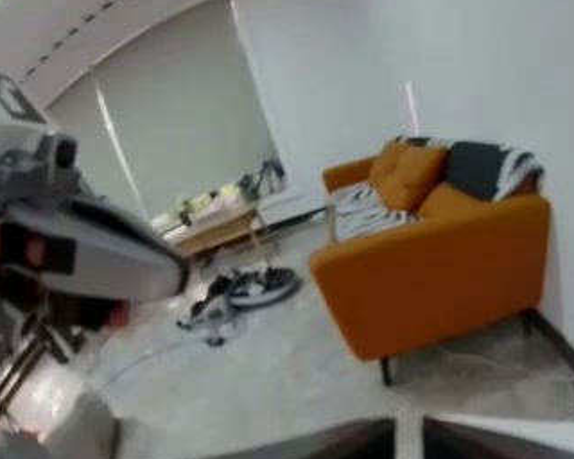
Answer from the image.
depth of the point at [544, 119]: 46 centimetres
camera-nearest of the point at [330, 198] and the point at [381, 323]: the point at [381, 323]
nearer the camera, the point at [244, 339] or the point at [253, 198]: the point at [244, 339]
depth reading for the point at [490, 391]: 55 centimetres
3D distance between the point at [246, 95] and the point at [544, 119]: 275 centimetres
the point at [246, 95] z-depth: 280 centimetres
